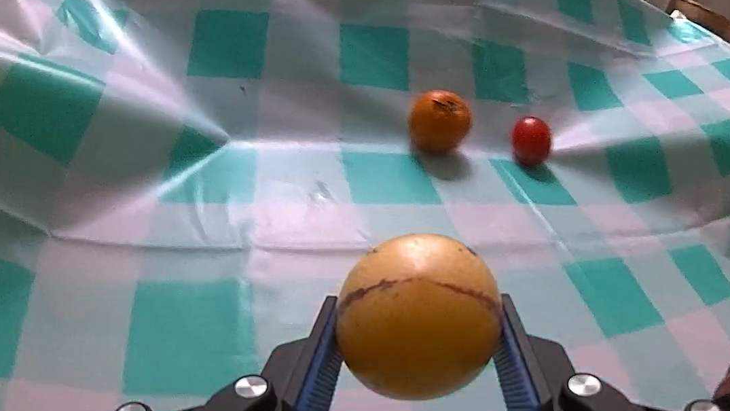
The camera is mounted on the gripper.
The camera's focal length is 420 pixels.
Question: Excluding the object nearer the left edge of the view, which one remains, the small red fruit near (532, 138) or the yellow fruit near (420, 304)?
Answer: The small red fruit.

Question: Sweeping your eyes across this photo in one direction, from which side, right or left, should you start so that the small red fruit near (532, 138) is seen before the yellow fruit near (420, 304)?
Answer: Right.

